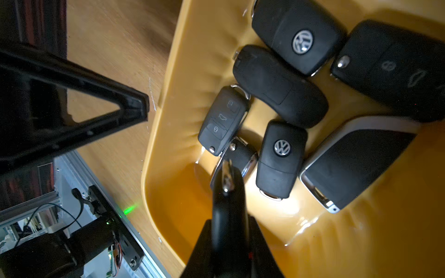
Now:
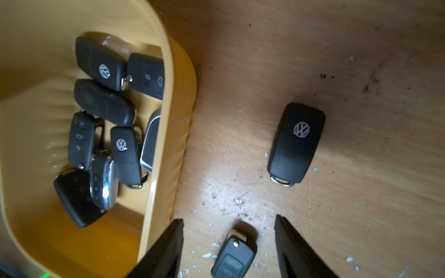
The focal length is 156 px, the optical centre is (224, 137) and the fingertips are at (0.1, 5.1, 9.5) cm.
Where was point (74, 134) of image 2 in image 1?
[217, 113]
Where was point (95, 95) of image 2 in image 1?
[274, 73]
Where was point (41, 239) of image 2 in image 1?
[164, 211]
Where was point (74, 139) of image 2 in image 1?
[215, 118]
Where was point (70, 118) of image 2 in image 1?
[215, 92]
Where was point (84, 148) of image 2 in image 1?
[224, 132]
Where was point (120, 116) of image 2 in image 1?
[301, 112]
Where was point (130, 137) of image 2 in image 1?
[298, 143]
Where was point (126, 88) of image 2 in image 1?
[320, 73]
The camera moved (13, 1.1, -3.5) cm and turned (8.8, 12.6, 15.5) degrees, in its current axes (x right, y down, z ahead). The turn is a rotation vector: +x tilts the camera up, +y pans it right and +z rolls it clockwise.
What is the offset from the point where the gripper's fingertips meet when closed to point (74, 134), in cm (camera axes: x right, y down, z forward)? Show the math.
Same point in image 1: (217, 113)
Lens distortion: small
Without the rotation = (217, 113) rotated by (-8.8, -12.6, -15.5) degrees = (179, 144)
Disparity in x = 179 - 74 = 105 px
Pixels from centre = 179 - 224 = -45 px
Depth = (focal length × move right - pixels from centre × move ahead) / disparity = (156 × 13 - (-45) × (-3.5)) / 105 = (2028 - 157.5) / 105 = 1870.5 / 105 = 17.8 cm
Right of the camera ≈ -17.3 cm
Down from the camera ≈ -0.3 cm
Offset = (right, down, depth) - fingertips = (-17.3, -0.3, 17.8) - (0.1, 5.1, 9.5) = (-17.4, -5.4, 8.3) cm
Would closing now pinch that exact spot? no
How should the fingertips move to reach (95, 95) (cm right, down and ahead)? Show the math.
Same point in image 1: (274, 73)
Lens distortion: small
Without the rotation = (274, 73) rotated by (-8.8, -12.6, -15.5) degrees = (223, 95)
Disparity in x = 223 - 95 = 128 px
Pixels from centre = 223 - 224 = -1 px
Depth = (focal length × move right - pixels from centre × move ahead) / disparity = (156 × 13 - (-1) × (-3.5)) / 128 = (2028 - 3.5) / 128 = 2024.5 / 128 = 15.8 cm
Right of the camera ≈ -13.2 cm
Down from the camera ≈ -4.1 cm
Offset = (right, down, depth) - fingertips = (-13.2, -4.1, 15.8) - (0.1, 5.1, 9.5) = (-13.3, -9.2, 6.3) cm
Would closing now pinch that exact spot? no
